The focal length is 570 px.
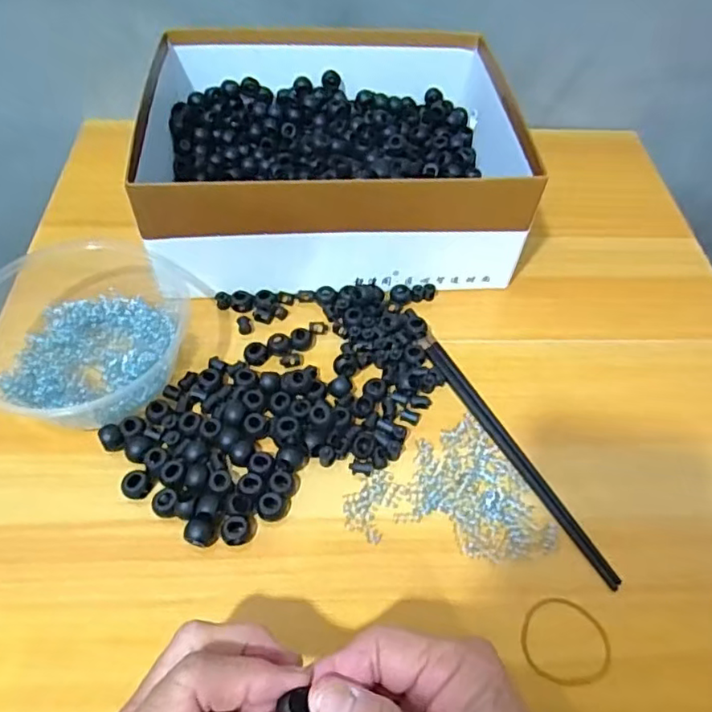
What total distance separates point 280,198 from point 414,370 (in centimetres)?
15.2

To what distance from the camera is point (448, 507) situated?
36.4 cm

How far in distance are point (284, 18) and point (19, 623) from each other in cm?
54.5

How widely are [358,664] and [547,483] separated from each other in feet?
0.60

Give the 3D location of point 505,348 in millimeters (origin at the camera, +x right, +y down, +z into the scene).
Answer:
(118, -6, 451)

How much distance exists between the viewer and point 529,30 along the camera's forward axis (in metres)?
0.58

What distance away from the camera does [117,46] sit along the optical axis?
1.782 ft

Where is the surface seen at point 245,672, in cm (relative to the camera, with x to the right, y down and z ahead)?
(-4.6, 13.0, 23.6)

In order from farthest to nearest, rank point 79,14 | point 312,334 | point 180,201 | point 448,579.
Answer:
point 79,14 → point 312,334 → point 180,201 → point 448,579

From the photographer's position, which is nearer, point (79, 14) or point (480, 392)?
point (480, 392)

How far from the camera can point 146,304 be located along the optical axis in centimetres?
43.3

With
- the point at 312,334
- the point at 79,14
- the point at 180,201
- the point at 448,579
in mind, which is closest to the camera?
the point at 448,579

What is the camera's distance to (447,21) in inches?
22.53

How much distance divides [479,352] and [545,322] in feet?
0.24

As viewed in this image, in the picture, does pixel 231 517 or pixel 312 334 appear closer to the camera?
pixel 231 517

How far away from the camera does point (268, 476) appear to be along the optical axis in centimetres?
36.3

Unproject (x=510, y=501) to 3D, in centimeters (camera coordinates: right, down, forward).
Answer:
(9.9, 9.4, 36.7)

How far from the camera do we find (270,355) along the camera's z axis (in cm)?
43.0

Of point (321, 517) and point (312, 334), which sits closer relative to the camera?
point (321, 517)

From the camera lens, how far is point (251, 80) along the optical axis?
536mm

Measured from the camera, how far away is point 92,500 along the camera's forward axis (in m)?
0.35

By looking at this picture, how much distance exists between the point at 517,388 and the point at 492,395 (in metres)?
0.02

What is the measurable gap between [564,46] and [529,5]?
58 mm
